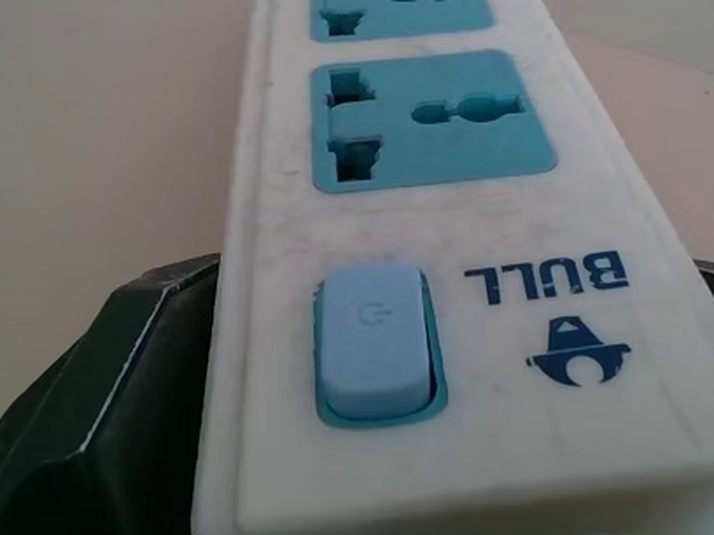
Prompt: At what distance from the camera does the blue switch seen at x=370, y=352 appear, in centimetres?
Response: 6.5 cm

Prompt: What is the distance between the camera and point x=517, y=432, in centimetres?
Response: 6.3 cm

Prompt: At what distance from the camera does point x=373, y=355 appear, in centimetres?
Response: 6.5 cm

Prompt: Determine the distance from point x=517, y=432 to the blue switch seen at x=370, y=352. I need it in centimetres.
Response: 1.5 cm

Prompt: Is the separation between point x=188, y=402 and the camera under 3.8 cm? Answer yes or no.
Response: no

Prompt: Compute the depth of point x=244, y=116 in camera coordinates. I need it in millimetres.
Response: 97 mm

